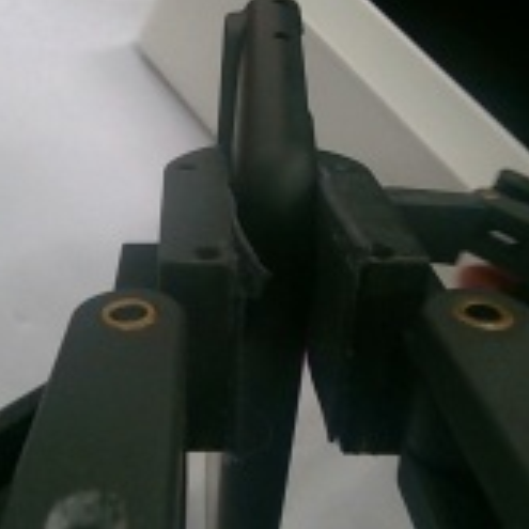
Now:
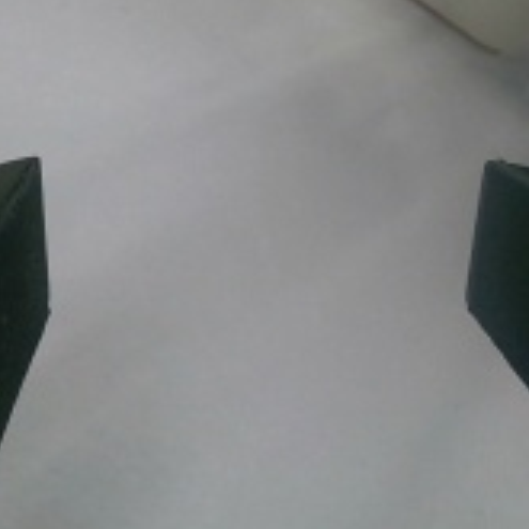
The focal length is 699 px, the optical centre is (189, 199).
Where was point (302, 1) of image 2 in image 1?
hidden
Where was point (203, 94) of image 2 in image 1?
hidden
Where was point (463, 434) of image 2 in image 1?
out of view
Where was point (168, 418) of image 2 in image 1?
out of view
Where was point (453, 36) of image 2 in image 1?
hidden
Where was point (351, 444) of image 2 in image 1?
out of view
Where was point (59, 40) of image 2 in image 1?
out of view
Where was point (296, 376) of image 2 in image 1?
out of view
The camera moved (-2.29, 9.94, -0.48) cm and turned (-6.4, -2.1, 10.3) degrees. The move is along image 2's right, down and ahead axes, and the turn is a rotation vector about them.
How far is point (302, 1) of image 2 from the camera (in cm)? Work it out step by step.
Same point in image 1: hidden, so can't triangulate
Depth ≈ 33.8 cm
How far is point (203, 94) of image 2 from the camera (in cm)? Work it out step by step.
Same point in image 1: hidden, so can't triangulate
Depth ≈ 25.9 cm
